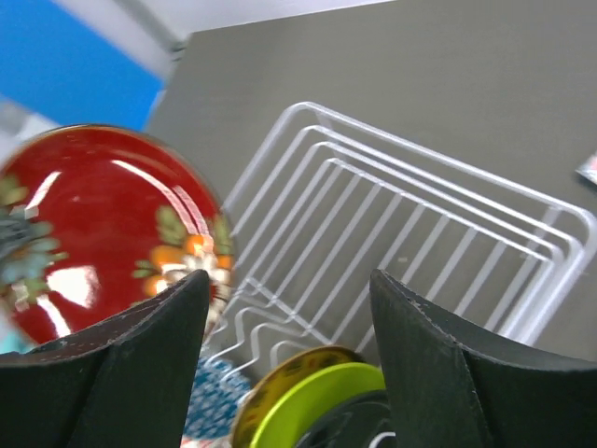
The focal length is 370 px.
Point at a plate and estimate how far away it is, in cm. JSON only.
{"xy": [295, 369], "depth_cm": 31.9}
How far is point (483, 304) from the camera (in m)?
0.366
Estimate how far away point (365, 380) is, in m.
0.325
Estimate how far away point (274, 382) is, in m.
0.305
